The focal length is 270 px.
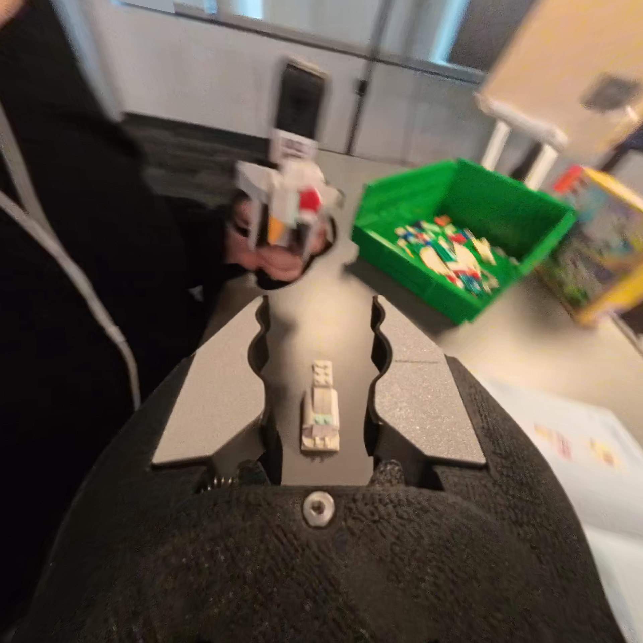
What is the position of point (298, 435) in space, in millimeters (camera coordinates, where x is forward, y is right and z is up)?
(234, -20, -99)

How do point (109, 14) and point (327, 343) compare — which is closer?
point (327, 343)

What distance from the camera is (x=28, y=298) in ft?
0.464

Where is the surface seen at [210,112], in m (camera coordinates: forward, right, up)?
(2.511, -1.030, 1.943)

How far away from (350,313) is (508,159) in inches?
113.97

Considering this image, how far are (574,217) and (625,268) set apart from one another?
0.371 ft

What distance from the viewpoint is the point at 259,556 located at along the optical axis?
4.4 cm

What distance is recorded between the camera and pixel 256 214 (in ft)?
0.612

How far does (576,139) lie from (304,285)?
505mm

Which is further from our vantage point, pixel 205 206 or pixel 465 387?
pixel 205 206

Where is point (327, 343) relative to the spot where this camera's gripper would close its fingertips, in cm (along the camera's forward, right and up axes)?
(15.0, 0.7, -3.9)

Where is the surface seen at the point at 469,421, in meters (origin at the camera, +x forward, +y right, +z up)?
(0.071, 0.039, -0.026)

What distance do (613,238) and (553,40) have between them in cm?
42.1

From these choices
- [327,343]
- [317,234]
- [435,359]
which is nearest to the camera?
[435,359]

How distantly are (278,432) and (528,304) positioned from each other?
1.362 ft

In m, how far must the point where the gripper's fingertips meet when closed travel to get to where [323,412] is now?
0.122

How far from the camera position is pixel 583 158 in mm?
2247

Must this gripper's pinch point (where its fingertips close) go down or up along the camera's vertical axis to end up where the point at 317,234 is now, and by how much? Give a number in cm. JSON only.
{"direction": "up", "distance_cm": 6.0}

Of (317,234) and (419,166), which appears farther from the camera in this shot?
(419,166)

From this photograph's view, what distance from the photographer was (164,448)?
0.064 meters

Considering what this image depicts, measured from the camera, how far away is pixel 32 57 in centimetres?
15.0

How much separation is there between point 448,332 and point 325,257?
0.204 meters

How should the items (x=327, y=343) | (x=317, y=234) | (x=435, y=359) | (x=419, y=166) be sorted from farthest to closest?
1. (x=419, y=166)
2. (x=327, y=343)
3. (x=317, y=234)
4. (x=435, y=359)

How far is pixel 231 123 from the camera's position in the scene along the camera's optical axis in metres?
2.558

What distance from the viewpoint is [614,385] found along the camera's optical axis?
333mm

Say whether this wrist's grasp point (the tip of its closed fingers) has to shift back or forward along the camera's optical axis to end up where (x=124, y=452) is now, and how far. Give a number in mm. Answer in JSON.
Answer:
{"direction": "back", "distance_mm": 90}

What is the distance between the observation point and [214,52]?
2211 mm
